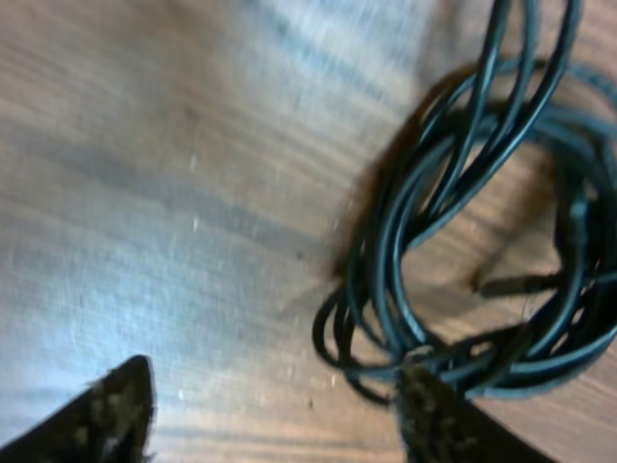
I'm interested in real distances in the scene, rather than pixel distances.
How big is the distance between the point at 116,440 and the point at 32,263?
0.101 metres

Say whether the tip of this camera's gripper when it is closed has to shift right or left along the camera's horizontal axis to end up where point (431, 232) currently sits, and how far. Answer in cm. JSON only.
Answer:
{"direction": "right", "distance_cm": 5.2}

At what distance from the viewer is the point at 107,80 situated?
0.425 ft

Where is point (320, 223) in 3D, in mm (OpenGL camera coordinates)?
(4, 3, -163)

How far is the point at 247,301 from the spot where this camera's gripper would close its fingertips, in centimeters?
7.7

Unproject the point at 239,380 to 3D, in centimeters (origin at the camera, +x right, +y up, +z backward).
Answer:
(-3.1, -6.6, -18.3)

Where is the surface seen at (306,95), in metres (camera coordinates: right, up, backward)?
(-0.001, 0.047, -0.145)

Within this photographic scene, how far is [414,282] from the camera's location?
0.183 metres

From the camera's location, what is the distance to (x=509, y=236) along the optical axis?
0.603 feet

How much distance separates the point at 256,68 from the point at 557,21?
0.109 metres

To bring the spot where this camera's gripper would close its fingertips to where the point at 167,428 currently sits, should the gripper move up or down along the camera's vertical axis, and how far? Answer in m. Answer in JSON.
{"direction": "down", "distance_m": 0.056}

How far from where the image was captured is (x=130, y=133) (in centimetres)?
13.7

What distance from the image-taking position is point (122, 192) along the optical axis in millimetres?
143

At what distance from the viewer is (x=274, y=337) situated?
7.03 inches

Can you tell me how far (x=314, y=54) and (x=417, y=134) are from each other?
47 millimetres

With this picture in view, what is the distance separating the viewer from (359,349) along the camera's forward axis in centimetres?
19.0

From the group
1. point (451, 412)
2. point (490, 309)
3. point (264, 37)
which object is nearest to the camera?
point (451, 412)

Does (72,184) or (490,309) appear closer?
(72,184)

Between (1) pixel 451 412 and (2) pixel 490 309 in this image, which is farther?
(2) pixel 490 309

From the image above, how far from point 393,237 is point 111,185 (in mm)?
101

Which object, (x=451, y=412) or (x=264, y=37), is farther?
(x=264, y=37)

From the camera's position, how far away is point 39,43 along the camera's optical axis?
12.2 centimetres

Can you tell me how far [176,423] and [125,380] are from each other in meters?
0.126

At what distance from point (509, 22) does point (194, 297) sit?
0.503 feet

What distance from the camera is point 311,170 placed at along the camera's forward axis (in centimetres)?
15.5

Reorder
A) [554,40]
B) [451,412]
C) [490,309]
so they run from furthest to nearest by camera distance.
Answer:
1. [490,309]
2. [554,40]
3. [451,412]

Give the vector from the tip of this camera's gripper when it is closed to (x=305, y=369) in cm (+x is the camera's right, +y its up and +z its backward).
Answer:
(0.6, -2.8, -9.3)
